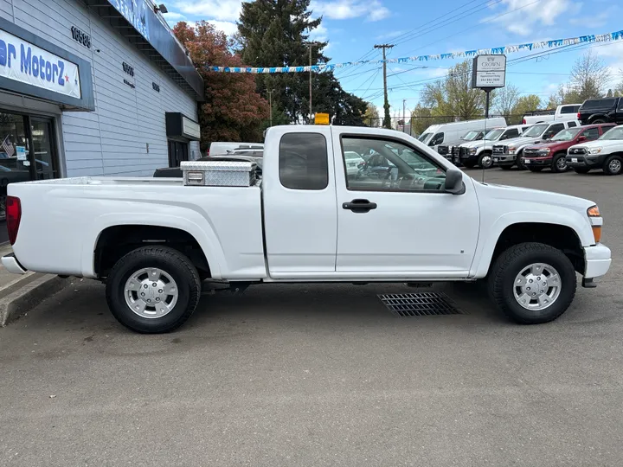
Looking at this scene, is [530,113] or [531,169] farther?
[530,113]

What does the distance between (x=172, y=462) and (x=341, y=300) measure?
312cm

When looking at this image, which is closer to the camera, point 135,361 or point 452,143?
point 135,361

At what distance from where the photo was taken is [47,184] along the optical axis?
4.26 m

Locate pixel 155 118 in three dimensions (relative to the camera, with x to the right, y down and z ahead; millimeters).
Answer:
(-5161, -3817, 15734)

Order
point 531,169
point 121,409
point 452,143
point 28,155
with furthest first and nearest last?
point 452,143 > point 531,169 > point 28,155 > point 121,409

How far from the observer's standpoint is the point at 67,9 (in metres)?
9.06

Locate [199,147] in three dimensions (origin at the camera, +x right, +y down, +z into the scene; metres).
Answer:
(-6.16, -4.73, 26.17)

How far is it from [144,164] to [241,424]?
12608 mm

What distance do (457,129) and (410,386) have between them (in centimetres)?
2777

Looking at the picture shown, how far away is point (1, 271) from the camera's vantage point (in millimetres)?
5801

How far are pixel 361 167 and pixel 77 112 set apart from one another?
744cm

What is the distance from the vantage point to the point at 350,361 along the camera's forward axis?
3.90m

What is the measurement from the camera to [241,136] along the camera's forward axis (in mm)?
29516

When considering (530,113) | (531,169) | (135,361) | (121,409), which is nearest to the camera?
(121,409)

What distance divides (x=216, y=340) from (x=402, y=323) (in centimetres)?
182

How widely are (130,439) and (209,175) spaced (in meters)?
2.32

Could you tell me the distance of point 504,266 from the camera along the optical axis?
4512 mm

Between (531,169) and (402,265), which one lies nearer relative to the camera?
(402,265)

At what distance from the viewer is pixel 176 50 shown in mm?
16609

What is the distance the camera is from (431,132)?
29.8m

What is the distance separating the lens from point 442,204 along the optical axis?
4438mm

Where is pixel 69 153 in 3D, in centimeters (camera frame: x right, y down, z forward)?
(-471, -156, 927)
